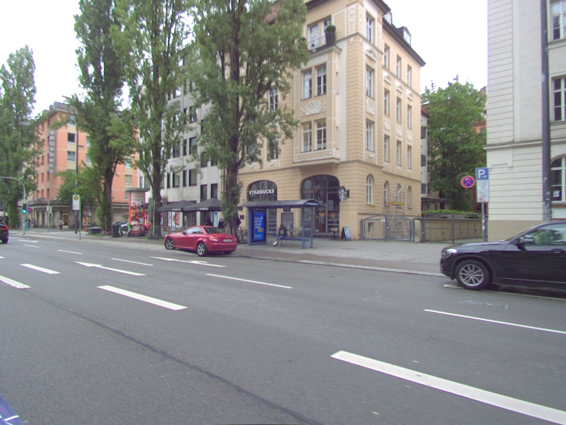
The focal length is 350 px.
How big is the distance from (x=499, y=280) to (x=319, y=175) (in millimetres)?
19467

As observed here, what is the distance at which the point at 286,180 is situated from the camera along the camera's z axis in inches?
1142

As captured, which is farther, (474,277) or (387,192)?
(387,192)

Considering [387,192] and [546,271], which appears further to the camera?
[387,192]

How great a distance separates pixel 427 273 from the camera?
1119 cm

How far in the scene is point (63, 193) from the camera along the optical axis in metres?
47.6

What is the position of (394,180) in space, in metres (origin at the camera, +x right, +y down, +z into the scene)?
(10.13, -2.79, 32.72)

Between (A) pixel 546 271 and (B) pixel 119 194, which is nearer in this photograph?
(A) pixel 546 271

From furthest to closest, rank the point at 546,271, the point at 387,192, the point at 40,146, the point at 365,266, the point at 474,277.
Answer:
the point at 40,146 > the point at 387,192 > the point at 365,266 > the point at 474,277 > the point at 546,271

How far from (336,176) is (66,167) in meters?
49.0

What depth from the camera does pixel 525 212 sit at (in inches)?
754

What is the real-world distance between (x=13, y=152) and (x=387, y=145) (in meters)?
53.7

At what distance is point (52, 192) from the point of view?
182 feet

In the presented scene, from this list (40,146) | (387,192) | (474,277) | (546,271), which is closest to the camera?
(546,271)

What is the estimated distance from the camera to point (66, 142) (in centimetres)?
5530

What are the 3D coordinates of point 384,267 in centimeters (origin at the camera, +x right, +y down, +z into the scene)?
(343, 183, 1221)

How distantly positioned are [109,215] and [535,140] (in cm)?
3319

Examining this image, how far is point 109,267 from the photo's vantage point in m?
11.2

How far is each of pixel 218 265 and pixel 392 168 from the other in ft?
78.5

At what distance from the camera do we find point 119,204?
202ft

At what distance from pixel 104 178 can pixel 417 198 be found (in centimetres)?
3136

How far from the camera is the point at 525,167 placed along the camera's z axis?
19.2 meters

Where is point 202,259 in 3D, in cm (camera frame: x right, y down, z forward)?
(-332, 189, 1450)
